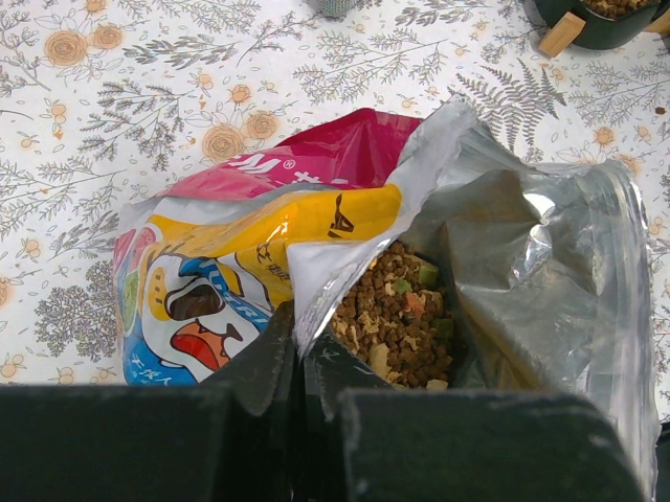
Prompt: distance the spot at (410, 49) and the spot at (292, 351)
I need it in meters.
Response: Roughly 0.448 metres.

Prompt: Compared with the spot at (28, 127), is the spot at (437, 336) closer to the camera?
Response: Yes.

Prompt: please estimate depth for the spot at (459, 341)
I need it in meters.
Response: Roughly 0.289 metres.

Prompt: distance camera the spot at (292, 351)
I need it in meters.
Response: Roughly 0.100 metres.

Prompt: From the camera's point of view, is the spot at (612, 235) more than 0.14 metres away?
Response: Yes.

Prompt: Camera-to-spot at (615, 337) range? I need it in meters.
Response: Roughly 0.200 metres.

Prompt: I'd like the distance from the camera to the spot at (410, 49). I need it in meters.
Response: Roughly 0.473 metres.

